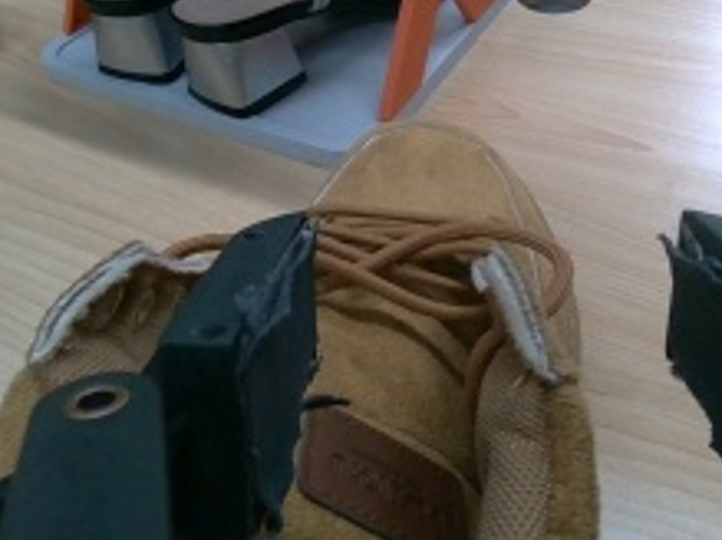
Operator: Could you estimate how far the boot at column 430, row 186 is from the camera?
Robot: 244 mm
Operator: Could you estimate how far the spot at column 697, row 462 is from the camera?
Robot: 243 mm
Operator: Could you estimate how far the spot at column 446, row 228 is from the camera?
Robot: 196 mm
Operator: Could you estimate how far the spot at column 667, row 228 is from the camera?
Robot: 313 mm
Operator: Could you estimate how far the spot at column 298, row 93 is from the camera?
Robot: 399 mm
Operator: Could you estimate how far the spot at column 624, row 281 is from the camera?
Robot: 298 mm
